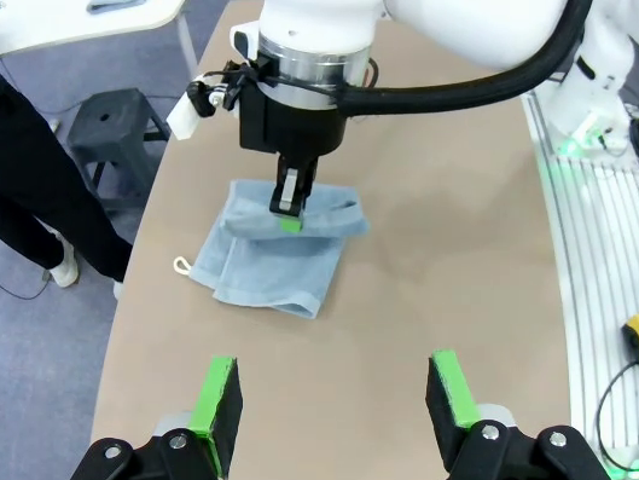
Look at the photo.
| Euclidean the towel at (266, 258)–the stool at (112, 120) | 1.120 m |
| Euclidean the point at (102, 410)–the point at (81, 238) | 0.842 m |
| Euclidean the point at (546, 134)–the point at (138, 243) | 0.833 m |
| Euclidean the point at (376, 319)–the point at (497, 241) | 0.209 m |
| the towel at (266, 258) z distance from camera | 0.572 m |
| depth excess of the stool at (112, 120) over the point at (102, 410) | 0.890 m |
